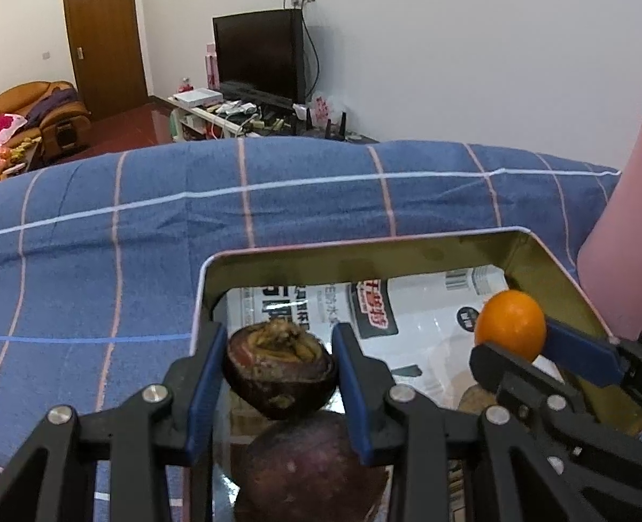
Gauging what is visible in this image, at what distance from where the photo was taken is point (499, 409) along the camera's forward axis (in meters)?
0.07

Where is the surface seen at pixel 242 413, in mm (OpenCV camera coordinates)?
(-34, 71, 137)

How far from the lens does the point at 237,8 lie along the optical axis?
4.935ft

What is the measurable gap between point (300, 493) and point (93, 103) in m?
4.38

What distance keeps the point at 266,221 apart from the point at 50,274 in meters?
0.16

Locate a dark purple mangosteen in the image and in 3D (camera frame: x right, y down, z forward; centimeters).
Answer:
[280,376], at (-1.1, 3.4, 9.2)

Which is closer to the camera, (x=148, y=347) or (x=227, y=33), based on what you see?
(x=148, y=347)

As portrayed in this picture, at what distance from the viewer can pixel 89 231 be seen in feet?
0.58

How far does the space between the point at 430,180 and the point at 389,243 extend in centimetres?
7.4

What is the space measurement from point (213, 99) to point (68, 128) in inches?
65.96

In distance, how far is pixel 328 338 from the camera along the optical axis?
171mm

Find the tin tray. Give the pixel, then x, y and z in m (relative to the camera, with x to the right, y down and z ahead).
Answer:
[550, 258], at (0.140, 0.000, 0.163)

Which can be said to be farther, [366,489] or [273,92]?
[273,92]

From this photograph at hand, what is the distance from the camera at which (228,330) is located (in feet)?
0.54

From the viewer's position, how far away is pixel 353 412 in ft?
0.27

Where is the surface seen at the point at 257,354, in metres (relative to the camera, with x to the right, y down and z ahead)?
(-0.019, 0.029, 0.096)

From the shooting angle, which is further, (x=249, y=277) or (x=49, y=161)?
(x=49, y=161)

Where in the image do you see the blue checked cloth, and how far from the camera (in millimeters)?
(74, 258), 174 millimeters

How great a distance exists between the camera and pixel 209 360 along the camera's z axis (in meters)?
0.09

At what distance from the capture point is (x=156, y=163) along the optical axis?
0.638 feet
